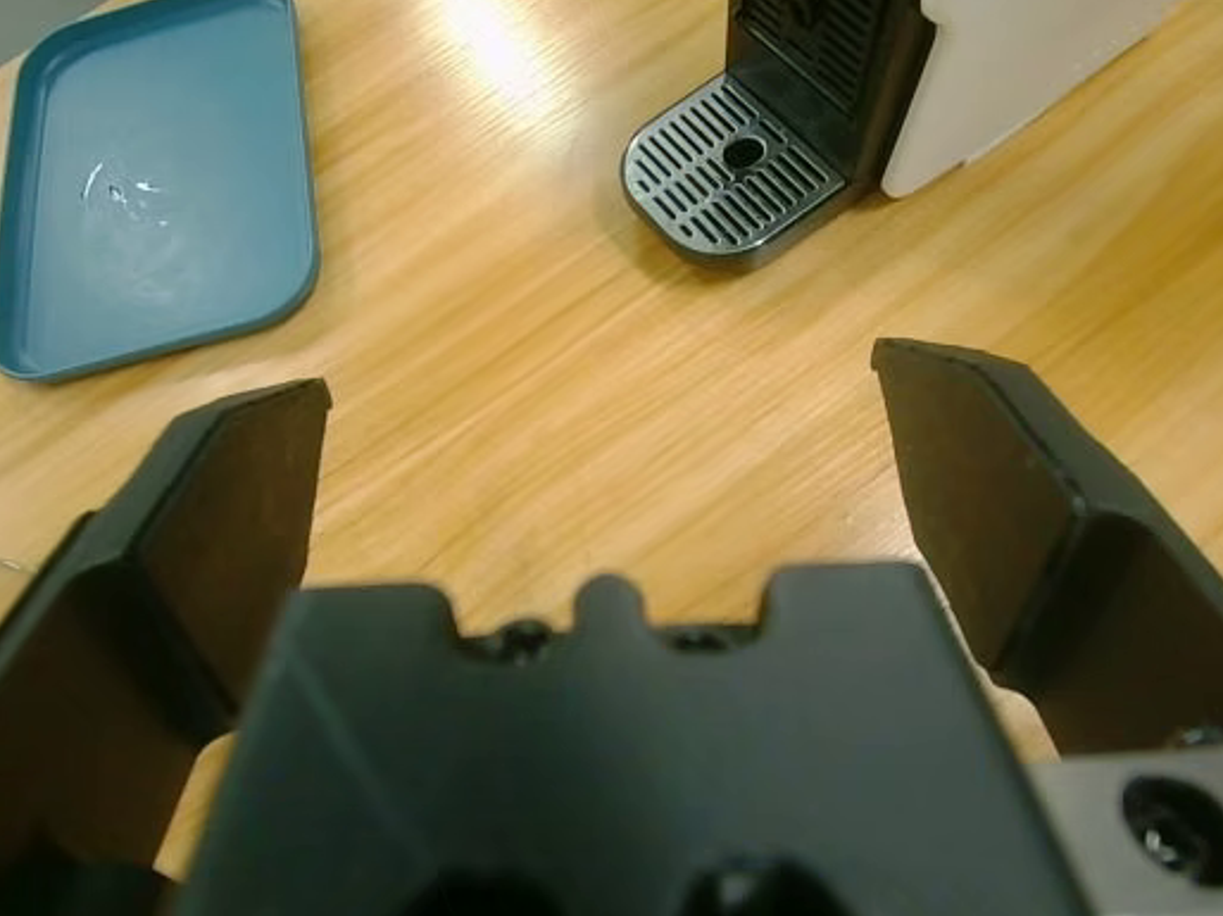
The drip tray measures 7.2 centimetres across.
